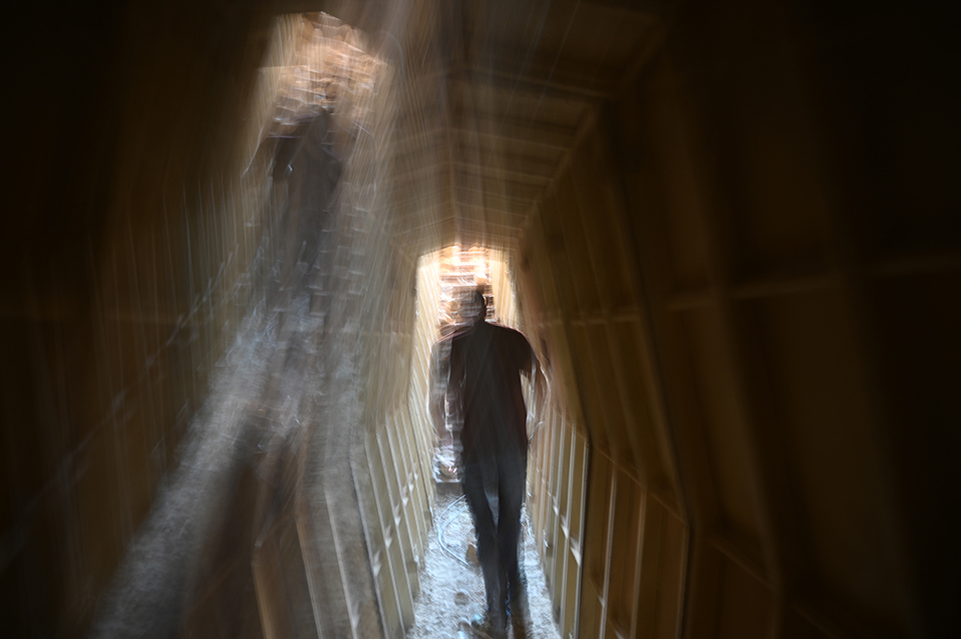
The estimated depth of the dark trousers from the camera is 10 ft.
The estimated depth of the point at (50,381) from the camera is 5 ft.
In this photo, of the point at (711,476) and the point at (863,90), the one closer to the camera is the point at (863,90).
